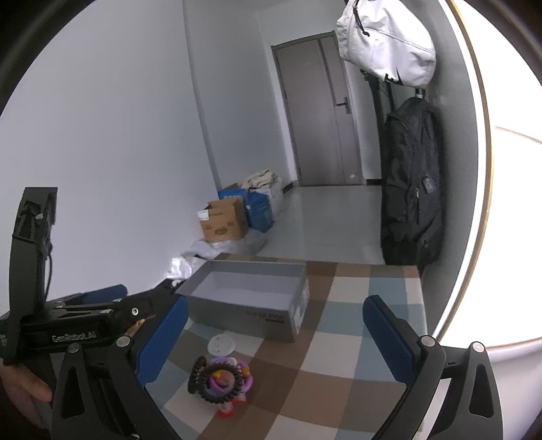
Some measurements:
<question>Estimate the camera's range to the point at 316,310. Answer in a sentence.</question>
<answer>The point at 316,310 sits 0.292 meters from the camera.</answer>
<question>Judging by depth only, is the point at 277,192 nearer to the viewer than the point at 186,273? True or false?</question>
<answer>false</answer>
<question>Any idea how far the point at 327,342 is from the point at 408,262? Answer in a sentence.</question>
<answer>The point at 327,342 and the point at 408,262 sit about 0.343 meters from each other.</answer>
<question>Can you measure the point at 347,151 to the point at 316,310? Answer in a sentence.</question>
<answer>From the point at 347,151 to the point at 316,310 it is 2.362 meters.</answer>
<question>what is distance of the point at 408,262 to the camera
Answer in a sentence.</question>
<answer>From the lens, the point at 408,262 is about 0.442 meters away.</answer>
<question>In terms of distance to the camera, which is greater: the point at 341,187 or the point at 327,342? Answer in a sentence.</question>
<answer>From the camera's viewpoint, the farther of the point at 341,187 and the point at 327,342 is the point at 341,187.</answer>
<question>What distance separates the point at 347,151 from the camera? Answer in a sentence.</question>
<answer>The distance from the camera to the point at 347,151 comes out to 2.227 meters.</answer>
